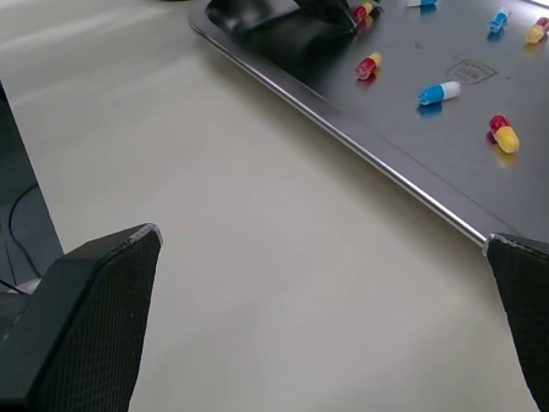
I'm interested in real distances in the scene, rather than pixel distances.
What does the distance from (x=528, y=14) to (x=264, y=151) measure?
0.19 metres

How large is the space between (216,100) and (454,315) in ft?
0.56

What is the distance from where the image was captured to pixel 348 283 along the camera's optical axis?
0.525 feet

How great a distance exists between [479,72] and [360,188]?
10.7cm

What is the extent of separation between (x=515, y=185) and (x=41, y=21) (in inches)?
14.80

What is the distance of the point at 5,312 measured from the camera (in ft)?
1.15

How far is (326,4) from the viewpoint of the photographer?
0.926 ft

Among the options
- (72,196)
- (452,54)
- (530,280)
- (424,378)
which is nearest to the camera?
(530,280)

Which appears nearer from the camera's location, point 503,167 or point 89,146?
point 503,167

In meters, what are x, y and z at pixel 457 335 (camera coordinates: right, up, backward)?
(0.055, -0.039, -0.140)

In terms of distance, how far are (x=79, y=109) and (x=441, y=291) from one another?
222 millimetres

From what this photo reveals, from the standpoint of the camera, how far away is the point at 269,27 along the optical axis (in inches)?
12.18

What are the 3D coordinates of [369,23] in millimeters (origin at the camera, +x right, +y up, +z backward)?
(59, 114, -295)

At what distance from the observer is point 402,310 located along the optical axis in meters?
0.15

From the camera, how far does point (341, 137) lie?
0.613 ft

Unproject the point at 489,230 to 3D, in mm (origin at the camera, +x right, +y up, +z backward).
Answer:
(65, -8, -140)

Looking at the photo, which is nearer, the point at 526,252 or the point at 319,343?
the point at 526,252

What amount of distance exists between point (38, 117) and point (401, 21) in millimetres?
225

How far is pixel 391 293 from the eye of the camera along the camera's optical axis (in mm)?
155

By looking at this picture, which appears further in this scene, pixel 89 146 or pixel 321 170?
pixel 89 146

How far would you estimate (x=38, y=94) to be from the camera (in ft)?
0.97

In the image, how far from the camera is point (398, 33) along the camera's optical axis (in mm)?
282

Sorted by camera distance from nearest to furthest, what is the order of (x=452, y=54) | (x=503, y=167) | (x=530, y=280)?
1. (x=530, y=280)
2. (x=503, y=167)
3. (x=452, y=54)
